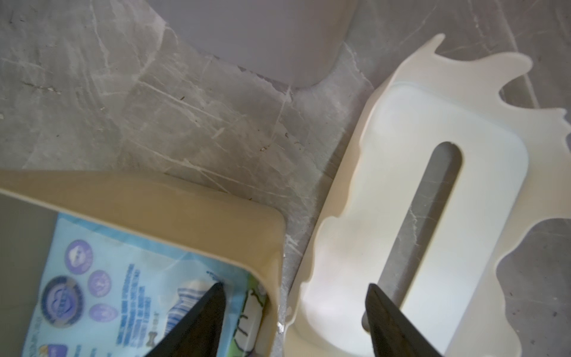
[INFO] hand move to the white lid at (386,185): Right 68 mm, up 19 mm, forward 66 mm
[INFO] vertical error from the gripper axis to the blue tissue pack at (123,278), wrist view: Up 8 mm
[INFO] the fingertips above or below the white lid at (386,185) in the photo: Below
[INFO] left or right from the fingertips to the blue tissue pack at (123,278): Left
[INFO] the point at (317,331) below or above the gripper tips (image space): Below
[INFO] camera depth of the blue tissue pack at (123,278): 93 mm
